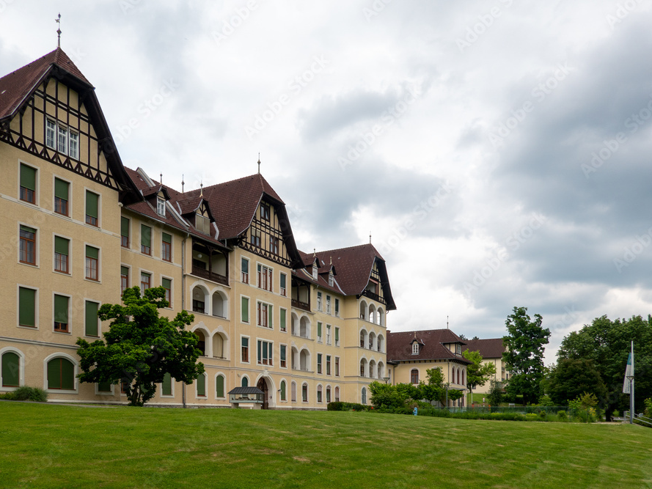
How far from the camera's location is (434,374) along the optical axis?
76747mm

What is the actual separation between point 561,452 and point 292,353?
35.5m

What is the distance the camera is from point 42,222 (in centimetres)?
3104

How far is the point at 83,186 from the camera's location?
3382cm

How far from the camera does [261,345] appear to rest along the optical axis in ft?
169

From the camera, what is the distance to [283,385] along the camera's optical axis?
54.8m

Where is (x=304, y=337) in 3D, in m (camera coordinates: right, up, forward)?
(-1.99, -8.71, 60.23)

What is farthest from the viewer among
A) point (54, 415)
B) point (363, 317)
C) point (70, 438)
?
point (363, 317)

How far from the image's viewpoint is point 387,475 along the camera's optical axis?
55.4 feet

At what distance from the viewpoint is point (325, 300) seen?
6525 centimetres

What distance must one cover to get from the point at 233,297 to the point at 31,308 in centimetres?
1927

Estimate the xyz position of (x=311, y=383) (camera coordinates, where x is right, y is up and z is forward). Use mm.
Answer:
(-1377, -13075, 60413)

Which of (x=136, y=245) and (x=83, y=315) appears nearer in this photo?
(x=83, y=315)

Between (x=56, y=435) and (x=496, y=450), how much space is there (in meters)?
14.8

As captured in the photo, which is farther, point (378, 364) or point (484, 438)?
point (378, 364)

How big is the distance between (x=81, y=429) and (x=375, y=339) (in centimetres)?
5712

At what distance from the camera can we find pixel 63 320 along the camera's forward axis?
31.7m

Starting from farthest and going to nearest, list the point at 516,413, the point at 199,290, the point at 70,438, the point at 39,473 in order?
1. the point at 516,413
2. the point at 199,290
3. the point at 70,438
4. the point at 39,473

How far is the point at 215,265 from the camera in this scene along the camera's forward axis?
48543 mm

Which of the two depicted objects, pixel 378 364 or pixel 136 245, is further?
pixel 378 364

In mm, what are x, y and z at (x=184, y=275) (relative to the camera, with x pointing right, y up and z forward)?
(-9542, -2079, 43455)

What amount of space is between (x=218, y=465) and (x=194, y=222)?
32085 mm

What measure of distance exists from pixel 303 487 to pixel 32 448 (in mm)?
6685
